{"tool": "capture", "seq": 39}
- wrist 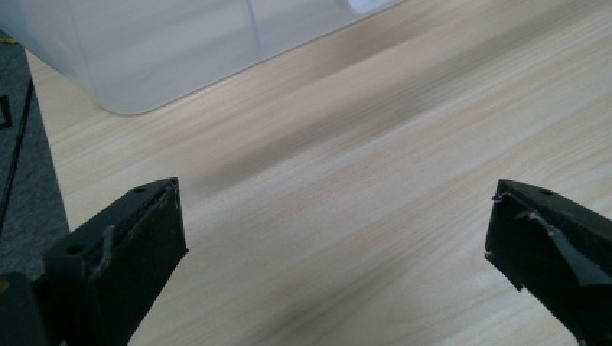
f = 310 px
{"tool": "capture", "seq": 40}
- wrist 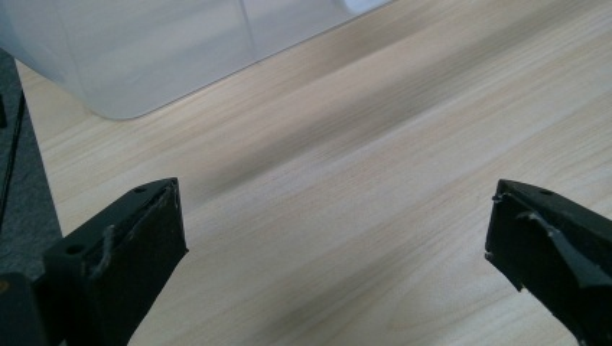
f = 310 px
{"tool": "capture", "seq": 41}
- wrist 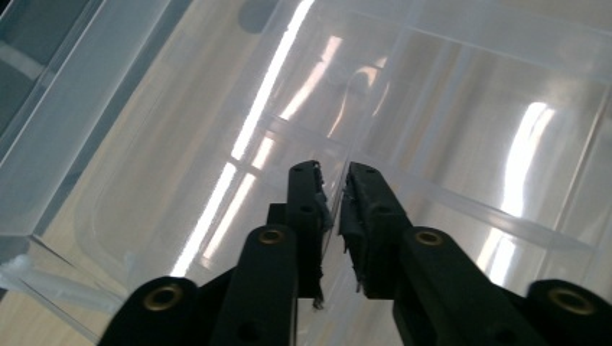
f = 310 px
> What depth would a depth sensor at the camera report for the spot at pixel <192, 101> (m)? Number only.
0.314
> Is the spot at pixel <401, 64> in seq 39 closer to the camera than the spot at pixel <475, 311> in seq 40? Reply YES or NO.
NO
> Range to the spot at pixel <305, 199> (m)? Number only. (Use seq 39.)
0.149
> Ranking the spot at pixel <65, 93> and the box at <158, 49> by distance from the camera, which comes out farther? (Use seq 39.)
spot at pixel <65, 93>
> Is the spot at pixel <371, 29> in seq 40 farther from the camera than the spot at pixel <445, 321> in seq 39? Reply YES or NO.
YES
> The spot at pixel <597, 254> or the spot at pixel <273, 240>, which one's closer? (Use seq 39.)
spot at pixel <597, 254>
